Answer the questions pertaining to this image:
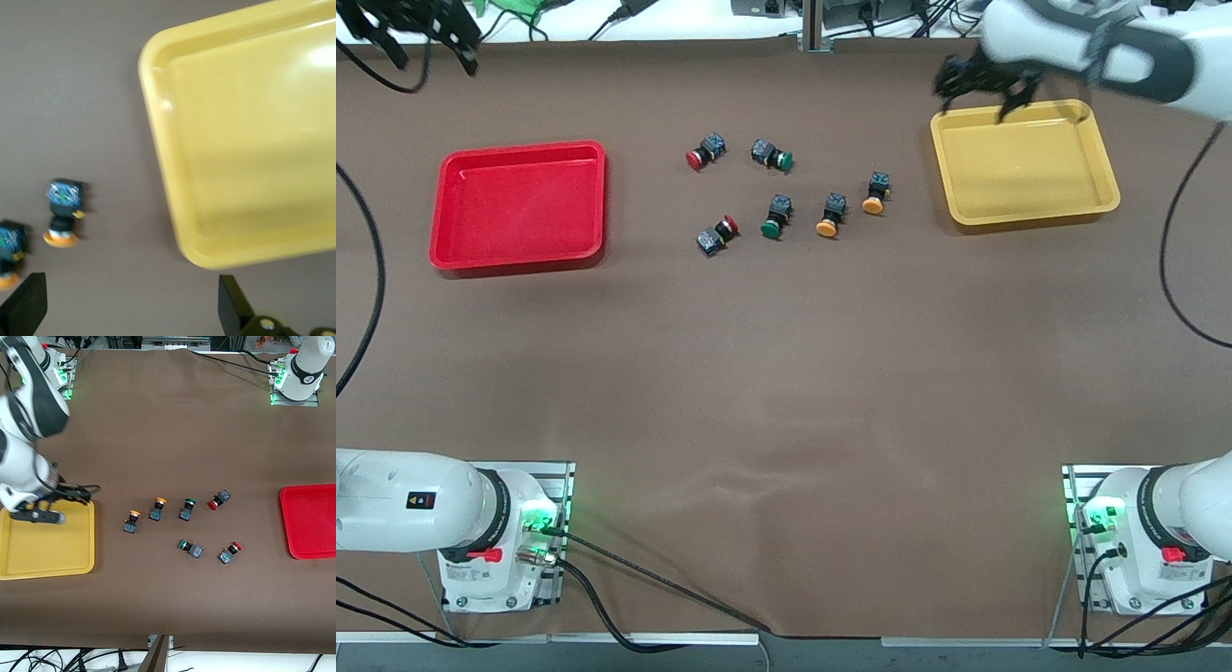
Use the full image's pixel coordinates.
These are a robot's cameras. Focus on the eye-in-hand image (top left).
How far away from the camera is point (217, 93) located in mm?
337

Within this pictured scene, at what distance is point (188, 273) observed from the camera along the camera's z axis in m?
0.37

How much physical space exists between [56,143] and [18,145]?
0.05 m

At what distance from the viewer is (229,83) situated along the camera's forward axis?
0.33 metres

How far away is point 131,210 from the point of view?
364 millimetres

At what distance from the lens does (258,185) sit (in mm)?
352

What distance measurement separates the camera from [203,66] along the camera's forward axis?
33.2 centimetres

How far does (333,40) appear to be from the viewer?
1.060ft

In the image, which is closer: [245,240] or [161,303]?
[245,240]

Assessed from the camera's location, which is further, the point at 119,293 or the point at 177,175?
the point at 119,293

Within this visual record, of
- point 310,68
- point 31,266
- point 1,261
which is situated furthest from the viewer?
point 31,266

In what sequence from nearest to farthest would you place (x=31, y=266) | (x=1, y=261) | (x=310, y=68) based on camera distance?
(x=310, y=68) < (x=1, y=261) < (x=31, y=266)

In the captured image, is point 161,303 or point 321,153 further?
point 161,303

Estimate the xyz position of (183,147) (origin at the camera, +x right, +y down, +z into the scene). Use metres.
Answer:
(0.018, -0.024, 0.347)

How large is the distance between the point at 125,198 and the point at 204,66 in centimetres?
18.0

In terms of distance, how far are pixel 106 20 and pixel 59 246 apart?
0.28m

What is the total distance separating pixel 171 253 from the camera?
0.37 metres

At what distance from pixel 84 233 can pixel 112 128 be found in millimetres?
139

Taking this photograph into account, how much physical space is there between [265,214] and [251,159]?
0.07m

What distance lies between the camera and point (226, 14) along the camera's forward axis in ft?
0.97

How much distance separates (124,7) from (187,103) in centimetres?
12.8

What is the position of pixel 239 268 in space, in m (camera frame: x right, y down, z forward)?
(0.090, 0.126, 0.369)

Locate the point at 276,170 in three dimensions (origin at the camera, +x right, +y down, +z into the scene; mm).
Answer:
(127, 3, 348)
